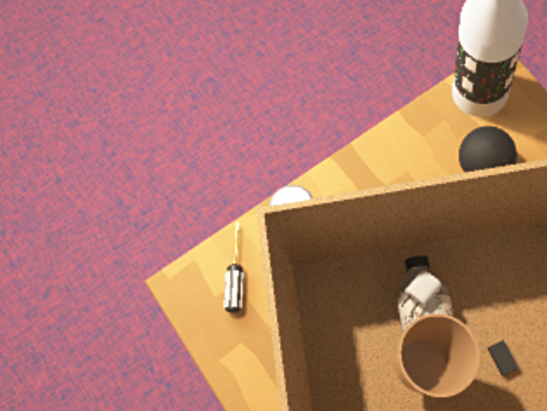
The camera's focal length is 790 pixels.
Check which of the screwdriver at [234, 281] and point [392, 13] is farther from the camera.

point [392, 13]

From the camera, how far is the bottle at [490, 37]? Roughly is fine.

866 mm

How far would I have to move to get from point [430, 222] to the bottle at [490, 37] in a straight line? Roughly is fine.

222 mm

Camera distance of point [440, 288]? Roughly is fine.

924 mm

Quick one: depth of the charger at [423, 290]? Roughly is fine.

898 mm

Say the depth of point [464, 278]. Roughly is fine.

979 mm

